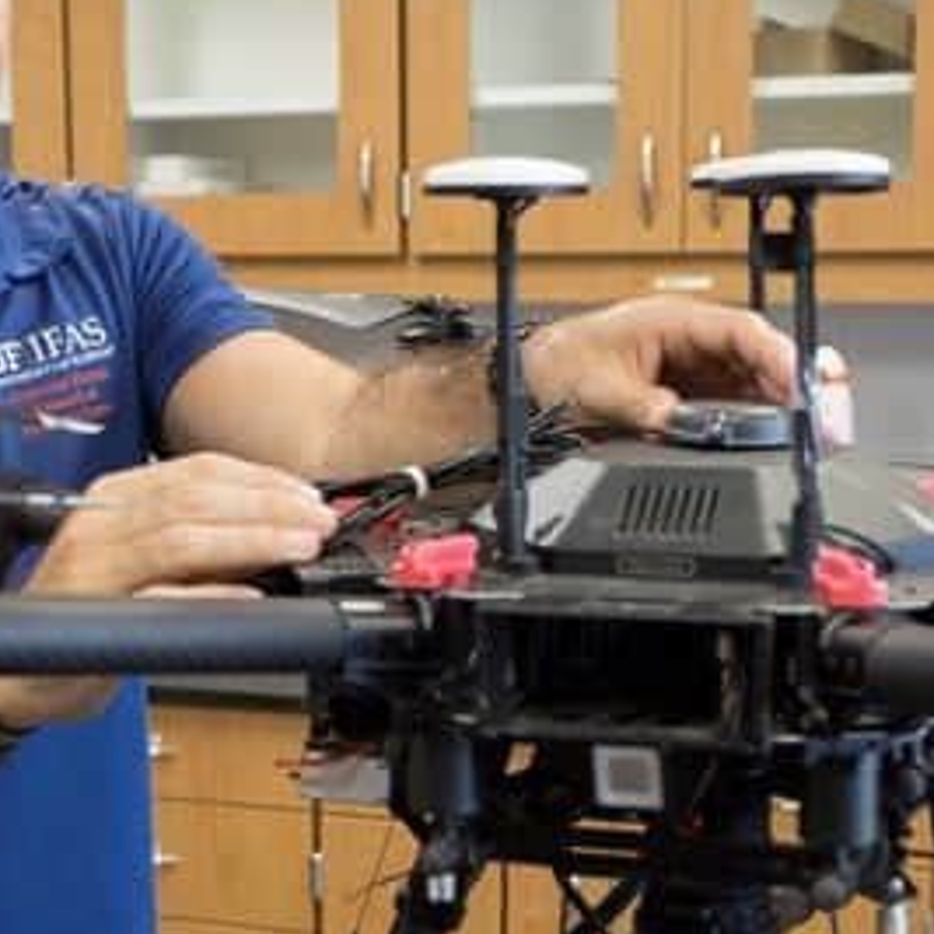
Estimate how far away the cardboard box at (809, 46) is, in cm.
264.3
